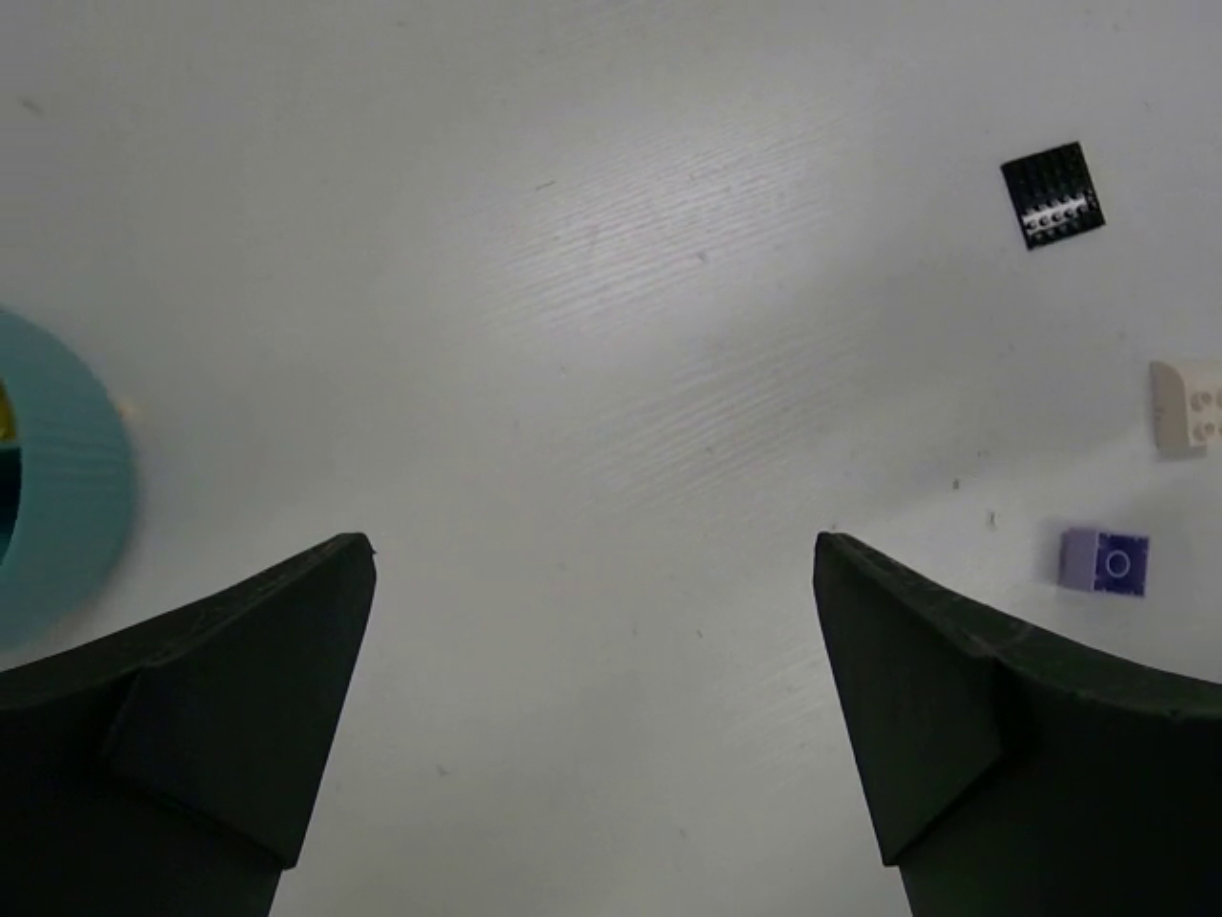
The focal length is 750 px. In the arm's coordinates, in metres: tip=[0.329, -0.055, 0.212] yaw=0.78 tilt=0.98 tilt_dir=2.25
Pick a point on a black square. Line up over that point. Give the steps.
Black square: at (1051, 182)
Spot straight below the gripper: (541, 539)
Gap right in the picture: about 0.270 m
Gap up in the picture: about 0.187 m
Picture right, in the arm's axes = (cos(yaw), sin(yaw)) = (cos(0.78), sin(0.78)) = (0.711, 0.703)
Picture up, in the arm's axes = (-sin(yaw), cos(yaw)) = (-0.703, 0.711)
Move = gap right * picture right + gap up * picture up = 0.270 * (0.711, 0.703) + 0.187 * (-0.703, 0.711) = (0.061, 0.323) m
Target = tip + move = (0.329, -0.055) + (0.061, 0.323) = (0.390, 0.268) m
Distance to move = sqrt(0.061^2 + 0.323^2) = 0.329 m
Lined up before moving (within 0.02 m)? 0.329 >= 0.02, so no
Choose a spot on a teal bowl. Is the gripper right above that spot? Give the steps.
Teal bowl: at (65, 469)
Spot straight below the gripper: (541, 539)
Gap right in the picture: about -0.164 m
Gap up in the picture: about 0.025 m
Picture right, in the arm's axes = (cos(yaw), sin(yaw)) = (cos(0.78), sin(0.78)) = (0.711, 0.703)
Picture up, in the arm's axes = (-sin(yaw), cos(yaw)) = (-0.703, 0.711)
Move = gap right * picture right + gap up * picture up = -0.164 * (0.711, 0.703) + 0.025 * (-0.703, 0.711) = (-0.134, -0.098) m
Target = tip + move = (0.329, -0.055) + (-0.134, -0.098) = (0.195, -0.153) m
Distance to move = sqrt((-0.134)^2 + (-0.098)^2) = 0.166 m
Lined up (within 0.02 m)? 0.166 >= 0.02, so no
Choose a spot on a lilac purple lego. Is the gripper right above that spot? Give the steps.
Lilac purple lego: at (1100, 562)
Spot straight below the gripper: (541, 539)
Gap right in the picture: about 0.282 m
Gap up in the picture: about -0.014 m
Picture right, in the arm's axes = (cos(yaw), sin(yaw)) = (cos(0.78), sin(0.78)) = (0.711, 0.703)
Picture up, in the arm's axes = (-sin(yaw), cos(yaw)) = (-0.703, 0.711)
Move = gap right * picture right + gap up * picture up = 0.282 * (0.711, 0.703) + (-0.014) * (-0.703, 0.711) = (0.210, 0.188) m
Target = tip + move = (0.329, -0.055) + (0.210, 0.188) = (0.539, 0.133) m
Distance to move = sqrt(0.210^2 + 0.188^2) = 0.282 m
Lined up (within 0.02 m)? 0.282 >= 0.02, so no
